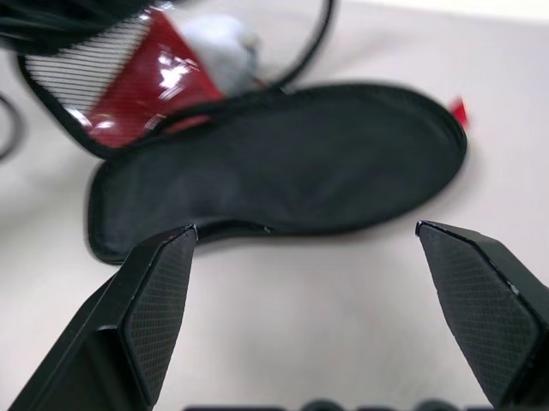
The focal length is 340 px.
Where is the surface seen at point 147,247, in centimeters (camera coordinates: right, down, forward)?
(-2.9, 1.0, 7.9)

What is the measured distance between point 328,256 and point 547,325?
0.442ft

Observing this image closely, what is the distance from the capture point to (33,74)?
22.8cm

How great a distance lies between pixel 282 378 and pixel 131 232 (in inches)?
5.31

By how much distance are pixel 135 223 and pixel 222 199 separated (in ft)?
0.199

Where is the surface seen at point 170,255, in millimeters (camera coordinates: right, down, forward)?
(-24, 12, 81)

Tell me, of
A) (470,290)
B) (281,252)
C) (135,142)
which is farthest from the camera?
(135,142)

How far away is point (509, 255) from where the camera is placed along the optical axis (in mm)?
73

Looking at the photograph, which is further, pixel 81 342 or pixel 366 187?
pixel 366 187

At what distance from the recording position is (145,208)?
0.756 feet

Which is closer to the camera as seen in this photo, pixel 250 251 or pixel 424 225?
pixel 424 225

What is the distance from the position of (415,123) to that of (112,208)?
0.222 m

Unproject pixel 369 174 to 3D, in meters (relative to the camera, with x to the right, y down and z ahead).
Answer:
(0.064, -0.020, 0.219)

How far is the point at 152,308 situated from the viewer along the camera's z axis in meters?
0.069

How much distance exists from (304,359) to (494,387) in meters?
0.094

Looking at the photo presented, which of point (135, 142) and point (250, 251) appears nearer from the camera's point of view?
point (250, 251)

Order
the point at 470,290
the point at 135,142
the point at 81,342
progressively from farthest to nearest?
the point at 135,142 > the point at 470,290 > the point at 81,342

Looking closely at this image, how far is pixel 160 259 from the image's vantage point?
7.5 centimetres

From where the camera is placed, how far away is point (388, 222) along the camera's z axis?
19.8cm

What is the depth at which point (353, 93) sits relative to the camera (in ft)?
0.881

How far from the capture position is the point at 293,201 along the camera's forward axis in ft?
0.693

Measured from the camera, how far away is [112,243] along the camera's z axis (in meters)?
0.217
